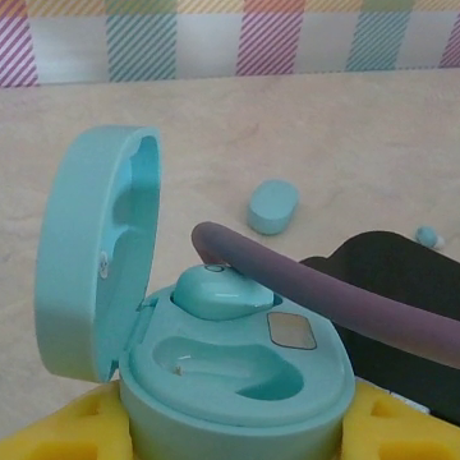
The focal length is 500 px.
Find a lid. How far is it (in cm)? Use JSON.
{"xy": [97, 235], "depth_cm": 6.3}
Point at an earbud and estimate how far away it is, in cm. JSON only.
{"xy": [211, 290], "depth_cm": 9.8}
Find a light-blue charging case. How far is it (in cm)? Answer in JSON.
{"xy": [237, 412], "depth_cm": 6.8}
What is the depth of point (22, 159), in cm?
50.7
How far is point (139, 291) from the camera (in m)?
0.11
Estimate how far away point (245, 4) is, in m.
0.64
